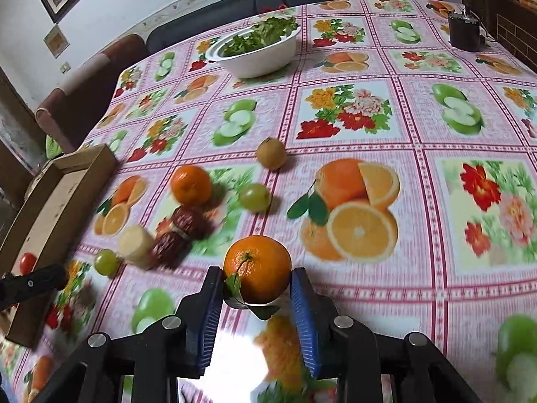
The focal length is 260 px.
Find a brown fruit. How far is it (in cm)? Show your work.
Pixel: (271, 154)
Edges: (261, 142), (283, 165)
Apparent span = √((283 - 261)² + (165 - 142)²) = 32 px
Actual span ≈ 2.6 cm
Distance = focal length × actual span / apparent span = 260 × 2.6 / 32 = 21.1 cm
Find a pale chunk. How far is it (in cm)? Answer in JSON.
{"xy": [136, 241], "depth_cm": 18.5}
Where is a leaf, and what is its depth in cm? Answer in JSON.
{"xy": [233, 286], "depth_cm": 11.2}
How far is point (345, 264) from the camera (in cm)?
14.6
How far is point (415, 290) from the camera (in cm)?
11.9
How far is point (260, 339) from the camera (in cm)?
13.4
